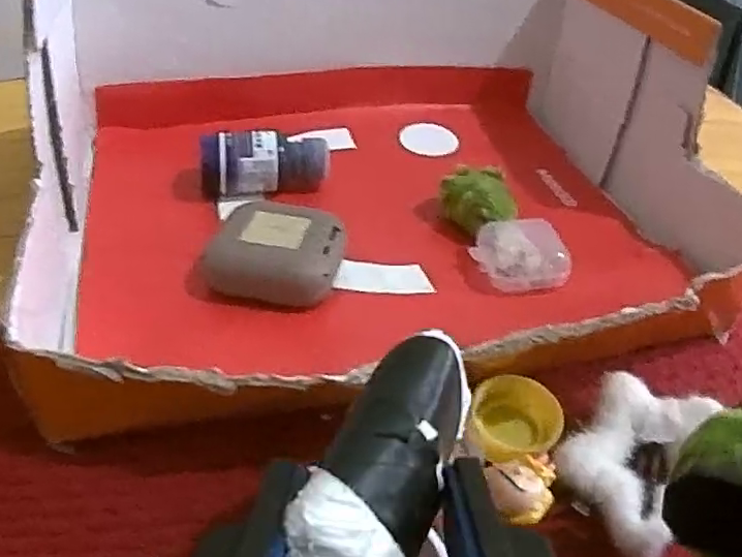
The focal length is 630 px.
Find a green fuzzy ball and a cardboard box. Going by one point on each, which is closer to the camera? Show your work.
Green fuzzy ball: at (472, 194), depth ≈ 26.7 cm
Cardboard box: at (610, 59), depth ≈ 30.8 cm
Comparison: 26.7 < 30.8
Closer: green fuzzy ball
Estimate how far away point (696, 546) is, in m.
0.114
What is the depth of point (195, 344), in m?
0.211
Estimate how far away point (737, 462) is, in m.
0.118
